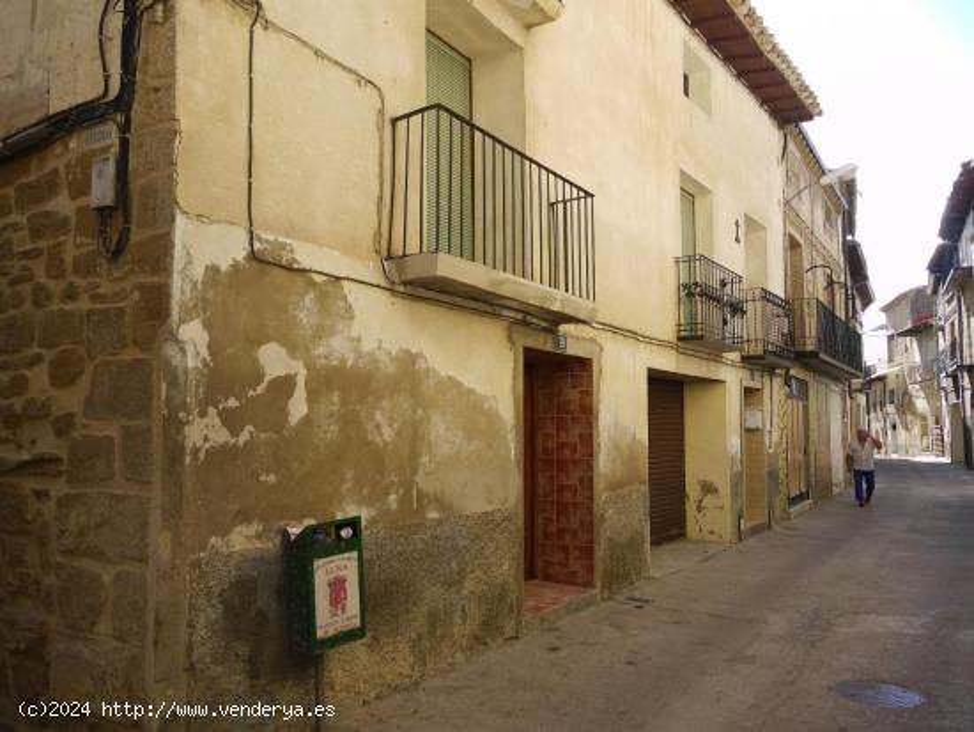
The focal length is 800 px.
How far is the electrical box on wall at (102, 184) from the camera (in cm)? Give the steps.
Edge pixels: (103, 154), (102, 208)
Real size ≈ 25.1 cm
Size in the image = √((103 − 102)² + (208 − 154)²) = 54 px
Depth = focal length × real size / size in the image = 800 × 25.1 / 54 = 371.9 cm
